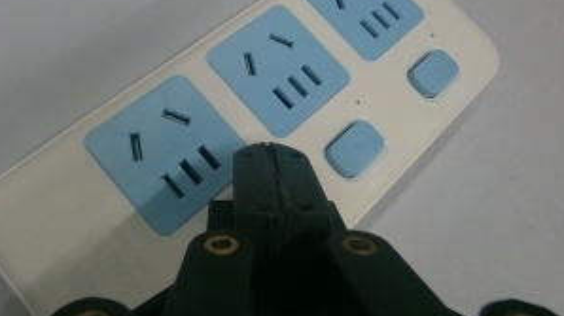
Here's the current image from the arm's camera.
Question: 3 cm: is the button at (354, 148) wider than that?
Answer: no

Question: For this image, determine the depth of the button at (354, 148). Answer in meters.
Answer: 0.123 m

